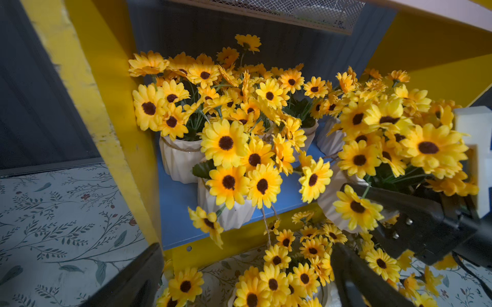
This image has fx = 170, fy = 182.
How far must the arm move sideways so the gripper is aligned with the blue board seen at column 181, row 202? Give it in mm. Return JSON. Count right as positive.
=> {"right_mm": -97}
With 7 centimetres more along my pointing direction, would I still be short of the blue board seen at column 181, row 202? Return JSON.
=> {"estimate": true}
